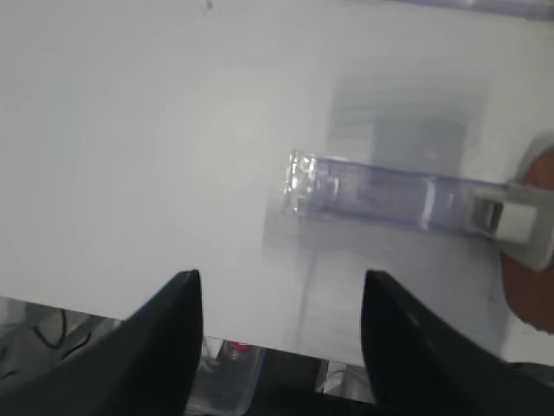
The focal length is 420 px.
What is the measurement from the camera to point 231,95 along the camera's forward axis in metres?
0.260

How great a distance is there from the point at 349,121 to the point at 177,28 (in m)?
0.118

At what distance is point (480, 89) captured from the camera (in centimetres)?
24.6

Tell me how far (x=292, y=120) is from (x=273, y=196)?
48mm

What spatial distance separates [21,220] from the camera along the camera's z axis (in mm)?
284

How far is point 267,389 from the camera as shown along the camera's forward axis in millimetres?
289

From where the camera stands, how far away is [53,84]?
0.270 meters

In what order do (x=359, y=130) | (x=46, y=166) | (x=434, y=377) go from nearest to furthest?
(x=434, y=377)
(x=359, y=130)
(x=46, y=166)

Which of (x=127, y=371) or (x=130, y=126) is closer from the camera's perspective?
(x=127, y=371)

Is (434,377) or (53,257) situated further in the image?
(53,257)

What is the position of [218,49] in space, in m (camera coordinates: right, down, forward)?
(-0.036, -0.084, 0.257)

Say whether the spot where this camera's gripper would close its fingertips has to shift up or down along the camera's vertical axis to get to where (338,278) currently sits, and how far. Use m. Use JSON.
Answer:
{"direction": "down", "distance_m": 0.028}

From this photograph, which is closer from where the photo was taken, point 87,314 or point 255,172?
point 255,172

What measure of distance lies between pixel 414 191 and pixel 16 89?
258mm

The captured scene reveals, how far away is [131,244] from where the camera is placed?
0.909 ft

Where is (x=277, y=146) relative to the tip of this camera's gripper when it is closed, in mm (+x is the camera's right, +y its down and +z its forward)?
(-1, -54, 139)

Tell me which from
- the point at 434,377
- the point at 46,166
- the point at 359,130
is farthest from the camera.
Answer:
the point at 46,166

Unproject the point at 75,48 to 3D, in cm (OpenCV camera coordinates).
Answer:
(-12.6, -8.7, 26.6)

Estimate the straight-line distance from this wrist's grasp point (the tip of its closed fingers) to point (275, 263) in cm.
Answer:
14.9

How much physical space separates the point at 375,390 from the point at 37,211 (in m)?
0.256

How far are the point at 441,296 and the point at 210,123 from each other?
17.7cm

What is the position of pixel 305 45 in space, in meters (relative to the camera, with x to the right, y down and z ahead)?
(0.017, -0.085, 0.252)

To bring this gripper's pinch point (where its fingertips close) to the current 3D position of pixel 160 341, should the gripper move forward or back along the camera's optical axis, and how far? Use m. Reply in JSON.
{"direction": "back", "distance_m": 0.036}

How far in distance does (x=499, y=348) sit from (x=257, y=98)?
213mm

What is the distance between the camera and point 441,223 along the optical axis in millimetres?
255

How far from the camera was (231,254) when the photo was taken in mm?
271

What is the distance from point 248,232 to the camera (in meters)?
0.268
